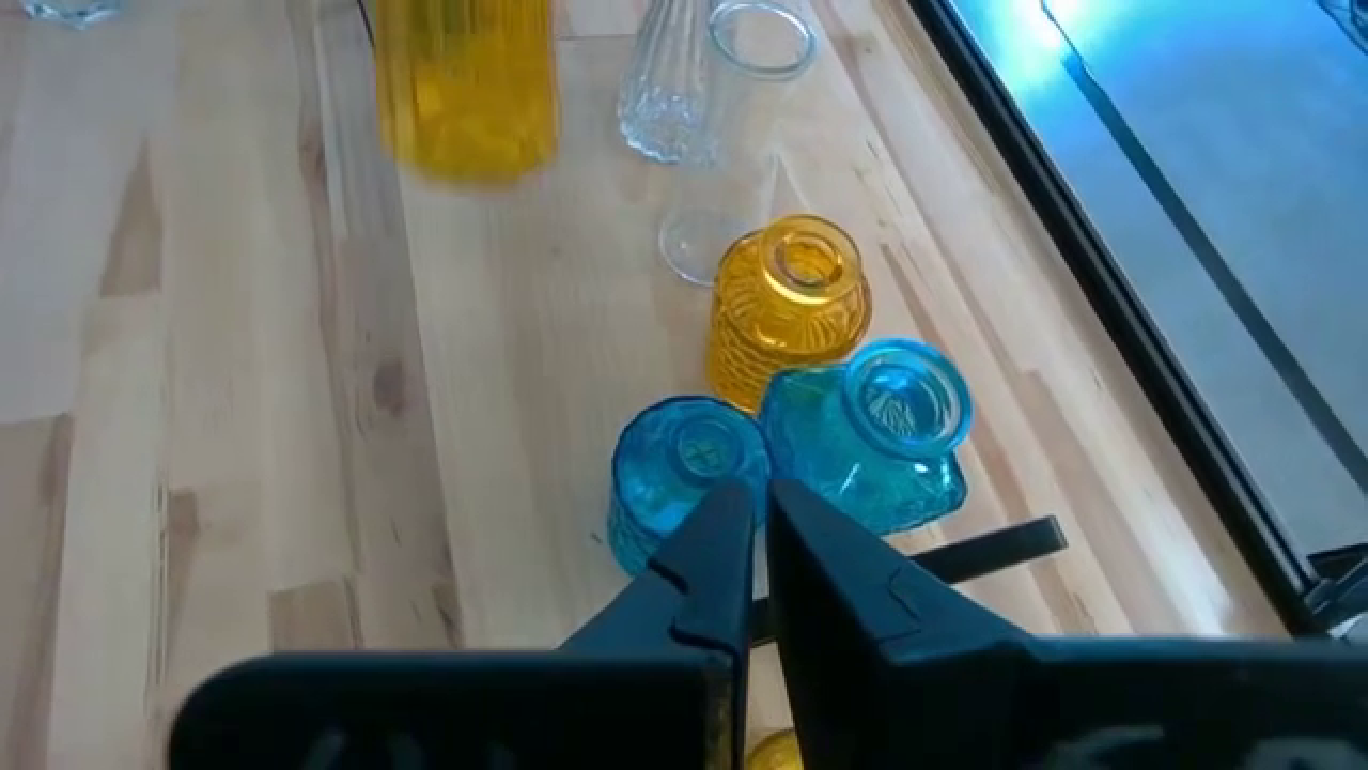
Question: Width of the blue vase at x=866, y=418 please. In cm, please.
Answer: It's about 7.5cm across.

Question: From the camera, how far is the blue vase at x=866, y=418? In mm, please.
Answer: Looks like 243mm.

